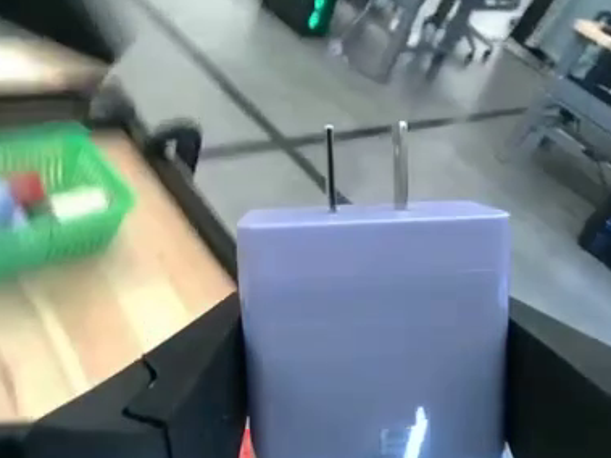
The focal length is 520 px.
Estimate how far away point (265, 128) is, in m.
2.397
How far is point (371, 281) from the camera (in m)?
0.085
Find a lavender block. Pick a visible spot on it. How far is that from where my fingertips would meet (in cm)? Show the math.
Where the fingertips would meet: pixel (375, 314), depth ≈ 10.9 cm
Lavender block: pixel (374, 302), depth ≈ 8.5 cm
Forward = object depth - fingertip depth = 8.5 - 10.9 = -2.4 cm
Right of the fingertips ≈ -0.2 cm
Down from the fingertips ≈ -0.6 cm
Straight-line distance = √(forward² + right² + down²) = √((-2.4)² + (-0.2)² + (-0.6)²) = 2.5 cm
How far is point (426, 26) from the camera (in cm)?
365.1
